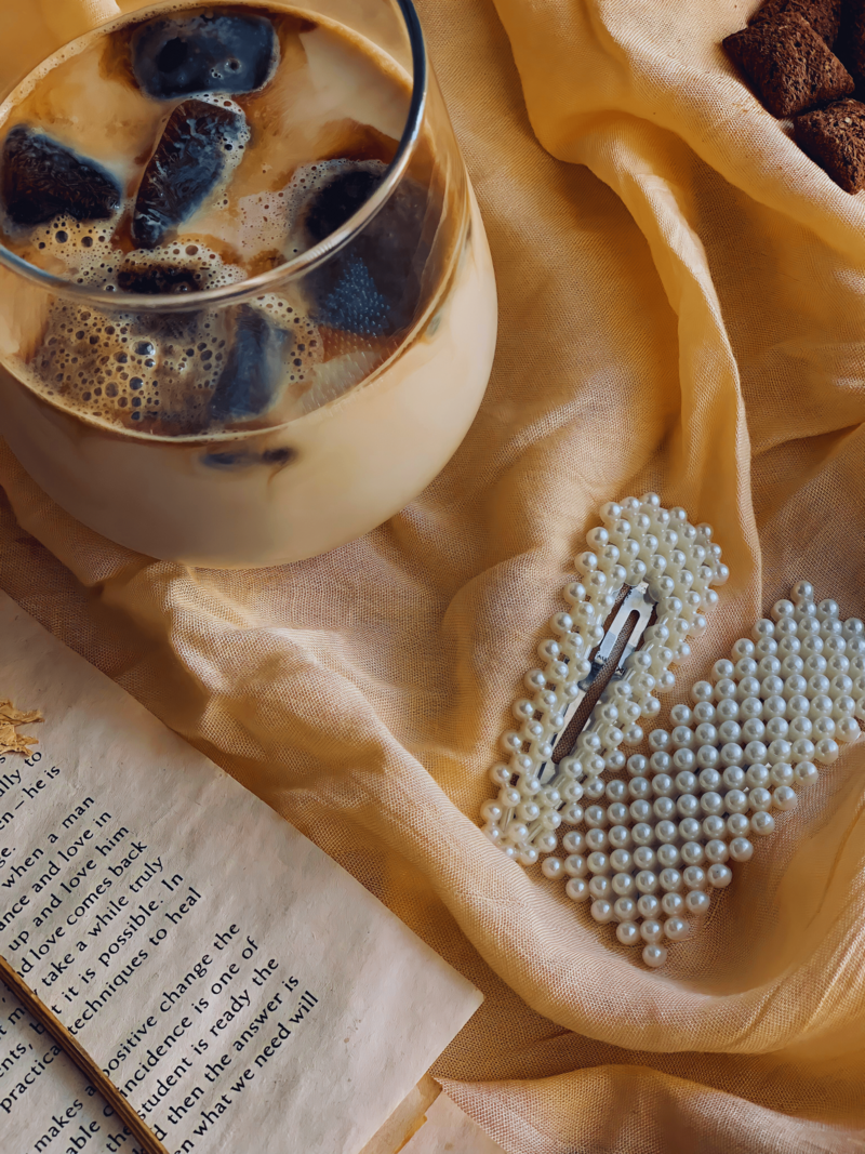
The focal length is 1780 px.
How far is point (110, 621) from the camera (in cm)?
33.8
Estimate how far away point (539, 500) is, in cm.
33.4
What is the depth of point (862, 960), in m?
0.29
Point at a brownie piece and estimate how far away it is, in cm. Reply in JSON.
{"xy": [789, 65], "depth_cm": 33.9}
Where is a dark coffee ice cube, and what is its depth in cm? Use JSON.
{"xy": [370, 256], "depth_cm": 26.3}
